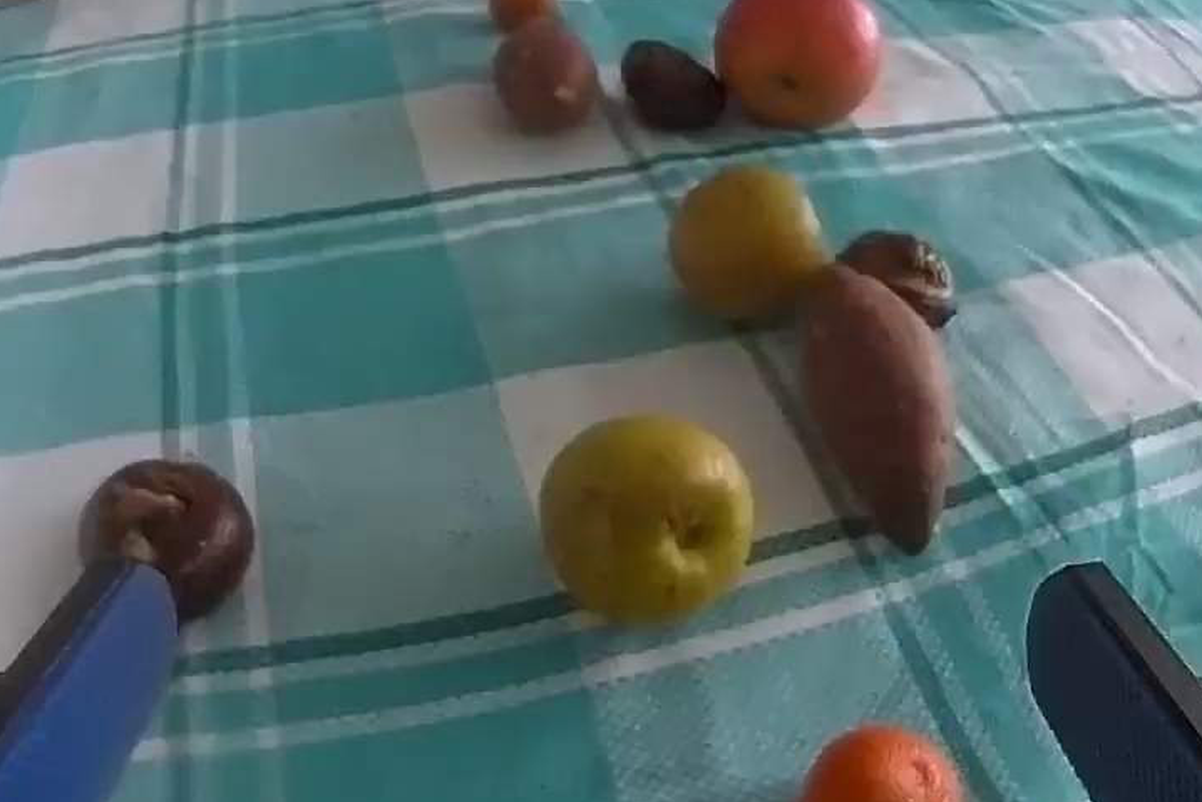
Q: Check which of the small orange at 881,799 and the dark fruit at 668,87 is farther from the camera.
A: The dark fruit is further away.
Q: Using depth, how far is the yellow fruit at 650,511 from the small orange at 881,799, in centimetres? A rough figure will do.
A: Straight line: 8 cm.
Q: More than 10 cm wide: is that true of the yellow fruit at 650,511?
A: Nope.
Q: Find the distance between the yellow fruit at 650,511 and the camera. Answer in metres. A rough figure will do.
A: Its depth is about 0.22 m.
